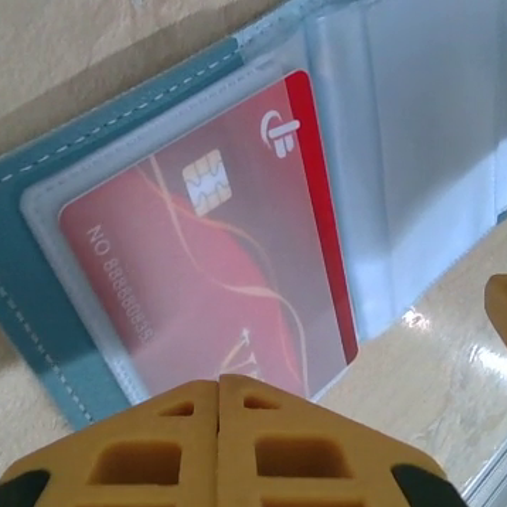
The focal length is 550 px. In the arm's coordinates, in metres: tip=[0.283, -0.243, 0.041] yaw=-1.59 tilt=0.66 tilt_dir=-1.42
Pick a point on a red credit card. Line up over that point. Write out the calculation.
Red credit card: at (206, 247)
Spot straight below the gripper: (159, 350)
Gap right in the picture ≈ 0.010 m
Gap up in the picture ≈ 0.019 m
Picture right, in the arm's axes = (cos(yaw), sin(yaw)) = (cos(-1.59), sin(-1.59)) = (-0.019, -1.000)
Picture up, in the arm's axes = (-sin(yaw), cos(yaw)) = (1.000, -0.019)
Move = gap right × picture right + gap up × picture up = 0.010 × (-0.019, -1.000) + 0.019 × (1.000, -0.019) = (0.019, -0.010) m
Target = tip + move = (0.283, -0.243) + (0.019, -0.010) = (0.302, -0.253) m
Distance to move = √(0.019² + (-0.010)²) = 0.021 m
Lined up to begin with (within 0.02 m)? 0.021 ≥ 0.02, so no
